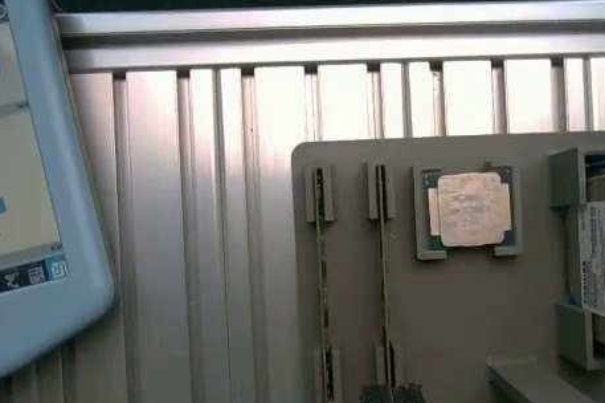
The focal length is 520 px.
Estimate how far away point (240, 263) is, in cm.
32.5
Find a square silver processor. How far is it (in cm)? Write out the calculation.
Pixel: (474, 200)
Endpoints: (468, 174), (472, 245)
Size in pixels = sqrt((472 - 468)^2 + (245 - 174)^2) = 71 px
True size: about 4.3 cm
Distance = focal length * true size / size in pixels = 520 * 4.3 / 71 = 31.5 cm
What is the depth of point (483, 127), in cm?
33.2
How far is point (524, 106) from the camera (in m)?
0.334
